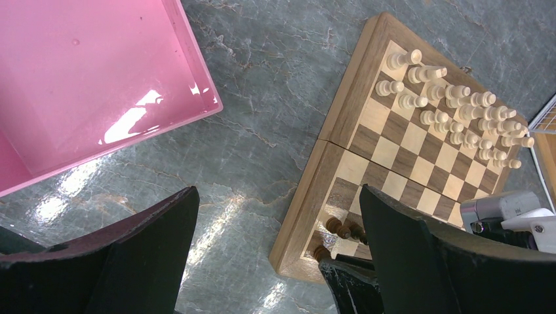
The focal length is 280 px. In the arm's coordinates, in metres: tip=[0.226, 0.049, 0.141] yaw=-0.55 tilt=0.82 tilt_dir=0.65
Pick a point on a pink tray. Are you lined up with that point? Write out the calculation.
Pink tray: at (107, 83)
Going straight down, the gripper lands at: (229, 160)
Offset right in the picture ~ -0.098 m
Offset up in the picture ~ 0.068 m
Picture right, in the arm's axes = (cos(yaw), sin(yaw)) = (cos(-0.55), sin(-0.55)) = (0.853, -0.523)
Picture up, in the arm's axes = (-sin(yaw), cos(yaw)) = (0.523, 0.853)
Move = offset right * picture right + offset up * picture up = -0.098 * (0.853, -0.523) + 0.068 * (0.523, 0.853) = (-0.048, 0.109) m
Target = tip + move = (0.226, 0.049) + (-0.048, 0.109) = (0.178, 0.158) m
Length of the move = sqrt((-0.048)**2 + 0.109**2) = 0.119 m
Lined up (within 0.02 m)? 0.119 >= 0.02, so no
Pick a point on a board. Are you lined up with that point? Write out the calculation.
Board: at (387, 152)
Going straight down, the gripper lands at: (229, 160)
Offset right in the picture ~ 0.166 m
Offset up in the picture ~ 0.005 m
Picture right, in the arm's axes = (cos(yaw), sin(yaw)) = (cos(-0.55), sin(-0.55)) = (0.853, -0.523)
Picture up, in the arm's axes = (-sin(yaw), cos(yaw)) = (0.523, 0.853)
Move = offset right * picture right + offset up * picture up = 0.166 * (0.853, -0.523) + 0.005 * (0.523, 0.853) = (0.144, -0.083) m
Target = tip + move = (0.226, 0.049) + (0.144, -0.083) = (0.370, -0.034) m
Length of the move = sqrt(0.144**2 + (-0.083)**2) = 0.166 m
Lined up (within 0.02 m)? 0.166 >= 0.02, so no
